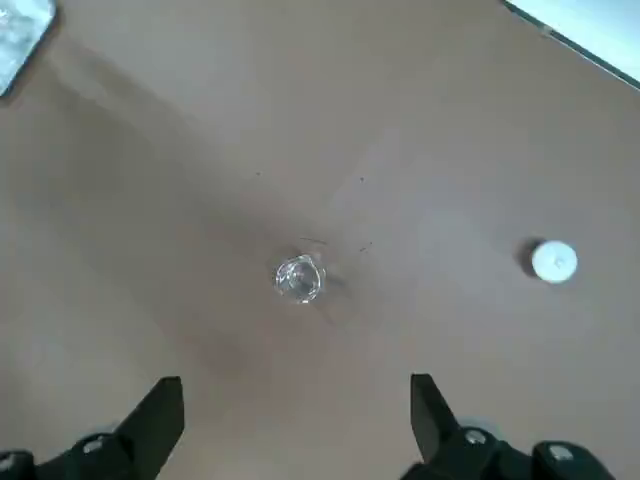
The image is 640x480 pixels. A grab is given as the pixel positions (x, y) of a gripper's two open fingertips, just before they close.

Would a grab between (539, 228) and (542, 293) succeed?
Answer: Yes

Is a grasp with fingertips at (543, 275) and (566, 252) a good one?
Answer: No

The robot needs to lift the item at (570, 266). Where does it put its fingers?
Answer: [[546, 288], [554, 232]]

